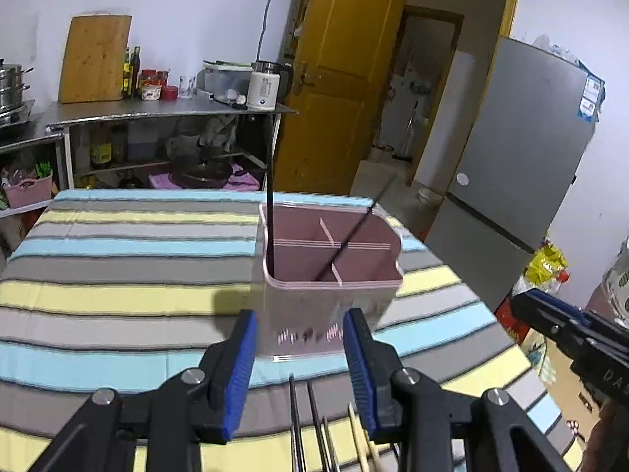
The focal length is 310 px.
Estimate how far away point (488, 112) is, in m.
1.00
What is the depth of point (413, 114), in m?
3.85
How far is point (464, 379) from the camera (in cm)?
32.9
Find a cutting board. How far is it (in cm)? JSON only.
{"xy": [95, 40], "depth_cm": 97.3}
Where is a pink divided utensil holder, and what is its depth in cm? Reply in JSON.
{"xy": [301, 311], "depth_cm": 28.6}
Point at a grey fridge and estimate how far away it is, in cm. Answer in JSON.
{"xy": [529, 137], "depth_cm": 89.7}
